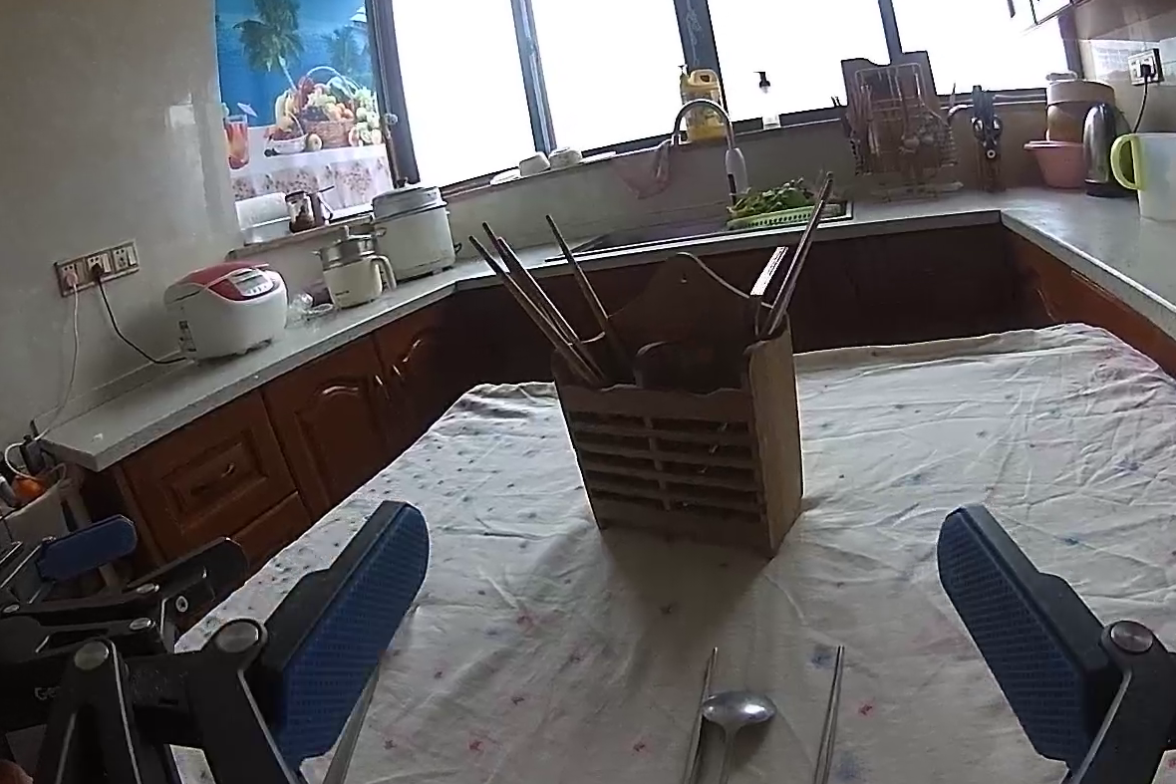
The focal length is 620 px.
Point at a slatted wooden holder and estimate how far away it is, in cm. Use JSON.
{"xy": [713, 465], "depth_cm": 37.4}
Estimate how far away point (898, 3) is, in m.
1.784
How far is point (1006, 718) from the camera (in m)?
0.206
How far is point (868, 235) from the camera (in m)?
1.323
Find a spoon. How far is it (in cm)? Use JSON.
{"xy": [735, 708], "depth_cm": 24.7}
